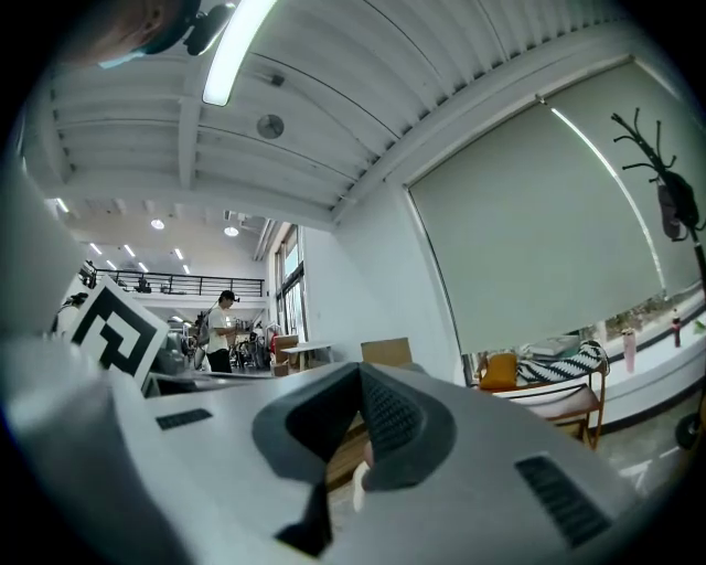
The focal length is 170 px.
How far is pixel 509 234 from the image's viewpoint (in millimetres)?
973

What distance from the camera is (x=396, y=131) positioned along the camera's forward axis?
135.7cm

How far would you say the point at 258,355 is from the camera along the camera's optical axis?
16.713 ft

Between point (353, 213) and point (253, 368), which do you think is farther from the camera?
point (253, 368)

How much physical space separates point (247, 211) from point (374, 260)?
5.283ft

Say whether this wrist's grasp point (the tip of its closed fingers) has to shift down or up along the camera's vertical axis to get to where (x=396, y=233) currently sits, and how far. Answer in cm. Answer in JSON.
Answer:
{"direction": "up", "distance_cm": 54.9}

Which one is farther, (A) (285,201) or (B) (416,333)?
(A) (285,201)

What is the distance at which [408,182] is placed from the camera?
1641mm

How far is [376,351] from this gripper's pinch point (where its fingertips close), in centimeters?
170.4

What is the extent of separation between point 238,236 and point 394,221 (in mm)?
7919

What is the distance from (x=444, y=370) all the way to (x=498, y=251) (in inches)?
39.75

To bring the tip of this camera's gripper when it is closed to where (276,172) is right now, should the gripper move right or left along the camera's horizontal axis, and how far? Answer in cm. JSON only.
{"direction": "left", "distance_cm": 90.7}

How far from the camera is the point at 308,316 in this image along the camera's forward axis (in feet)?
10.233

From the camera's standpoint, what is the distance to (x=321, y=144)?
4.509 feet

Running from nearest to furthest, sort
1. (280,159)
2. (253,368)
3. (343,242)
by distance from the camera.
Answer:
(280,159) → (343,242) → (253,368)

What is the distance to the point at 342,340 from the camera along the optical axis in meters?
2.211

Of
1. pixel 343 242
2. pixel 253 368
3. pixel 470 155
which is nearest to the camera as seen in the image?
pixel 470 155

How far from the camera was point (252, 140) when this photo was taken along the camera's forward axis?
1.114 metres

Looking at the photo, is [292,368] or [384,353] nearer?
[384,353]

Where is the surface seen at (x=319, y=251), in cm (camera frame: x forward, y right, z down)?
(287.6, -67.8, -56.6)

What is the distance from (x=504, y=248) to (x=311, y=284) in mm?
2864

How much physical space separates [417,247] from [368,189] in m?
1.022

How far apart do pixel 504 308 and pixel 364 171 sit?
2.033 meters

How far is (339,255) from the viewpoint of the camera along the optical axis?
93.32 inches

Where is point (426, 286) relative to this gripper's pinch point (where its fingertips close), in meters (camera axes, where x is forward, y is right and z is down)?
(1.204, 0.570, -0.026)

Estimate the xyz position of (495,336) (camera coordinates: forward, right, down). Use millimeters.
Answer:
(1029, 1054, 405)

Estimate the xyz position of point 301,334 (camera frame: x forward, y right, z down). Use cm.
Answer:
(414.4, -146.7, 136.1)
